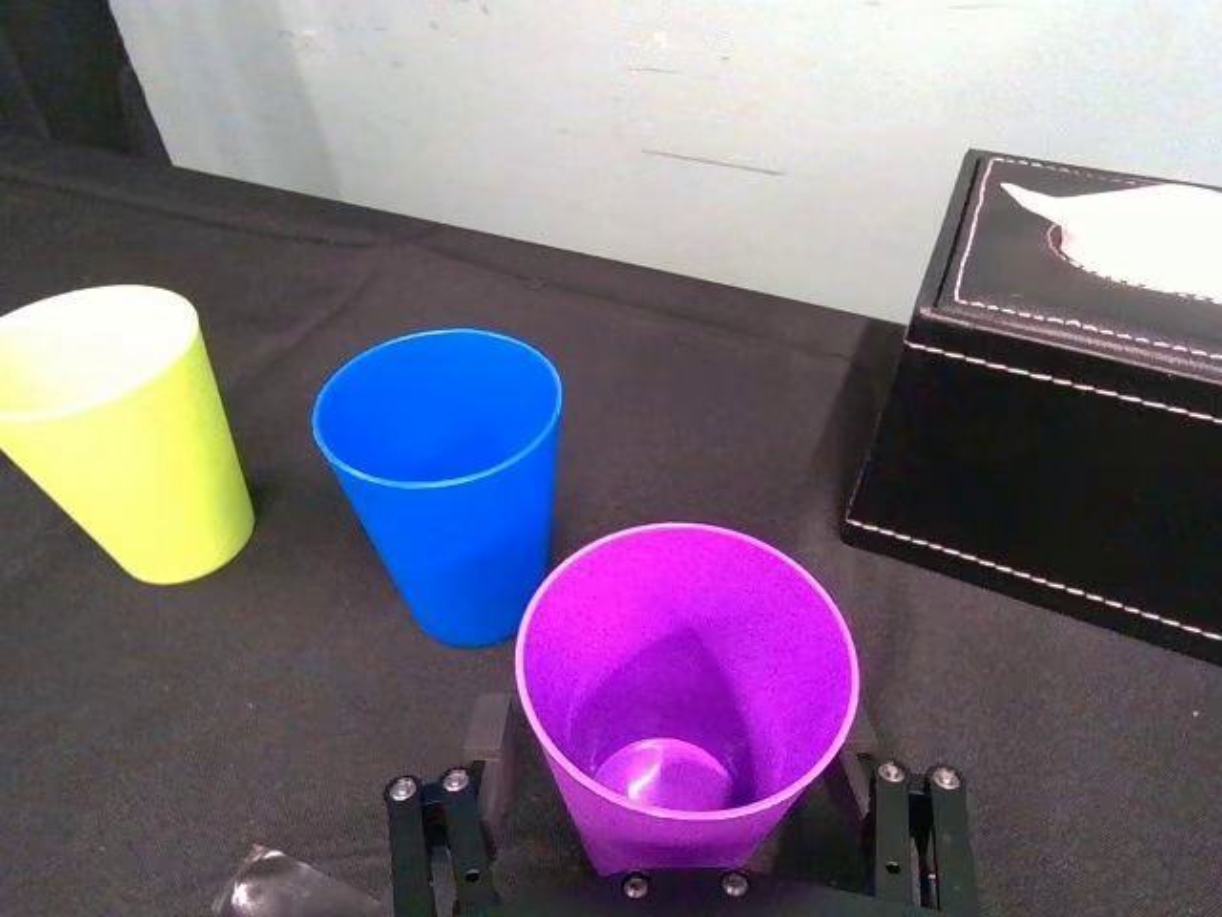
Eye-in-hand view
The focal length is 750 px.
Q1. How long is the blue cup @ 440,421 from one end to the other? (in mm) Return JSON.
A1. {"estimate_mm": 87}

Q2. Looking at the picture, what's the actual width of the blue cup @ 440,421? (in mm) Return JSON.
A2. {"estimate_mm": 55}

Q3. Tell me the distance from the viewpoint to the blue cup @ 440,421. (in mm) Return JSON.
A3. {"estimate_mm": 231}

